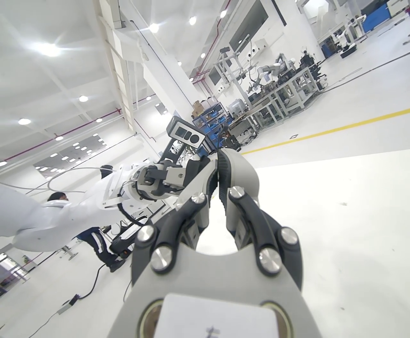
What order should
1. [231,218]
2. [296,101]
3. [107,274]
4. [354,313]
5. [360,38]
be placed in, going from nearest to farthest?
[231,218] < [354,313] < [107,274] < [296,101] < [360,38]

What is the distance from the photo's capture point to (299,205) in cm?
36.9

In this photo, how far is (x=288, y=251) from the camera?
0.062 m

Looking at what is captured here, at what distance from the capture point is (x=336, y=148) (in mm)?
1546

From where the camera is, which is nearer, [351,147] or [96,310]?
[351,147]

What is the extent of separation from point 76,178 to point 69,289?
14.417ft

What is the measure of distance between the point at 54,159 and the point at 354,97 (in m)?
9.032

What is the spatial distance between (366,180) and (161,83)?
509.7cm

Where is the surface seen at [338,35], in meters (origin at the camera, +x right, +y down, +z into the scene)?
(4.021, -4.081, 4.725)

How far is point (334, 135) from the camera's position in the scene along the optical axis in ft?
5.878

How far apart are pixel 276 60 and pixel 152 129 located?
546.9cm

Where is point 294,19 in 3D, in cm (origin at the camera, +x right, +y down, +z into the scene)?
(258.5, -465.1, 478.7)

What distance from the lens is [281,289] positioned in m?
0.051

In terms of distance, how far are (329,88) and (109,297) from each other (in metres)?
5.609

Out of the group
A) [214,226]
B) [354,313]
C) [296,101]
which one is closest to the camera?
[354,313]

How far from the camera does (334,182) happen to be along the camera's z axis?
1.191 feet

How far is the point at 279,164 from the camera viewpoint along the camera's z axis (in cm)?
200.9

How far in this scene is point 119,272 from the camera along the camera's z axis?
2133mm

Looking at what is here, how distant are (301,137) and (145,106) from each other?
649.7cm

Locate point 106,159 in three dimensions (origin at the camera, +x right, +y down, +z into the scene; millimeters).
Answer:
(-4736, 60, 6092)

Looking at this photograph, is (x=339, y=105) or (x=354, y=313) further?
(x=339, y=105)

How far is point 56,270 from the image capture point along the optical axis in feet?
12.423
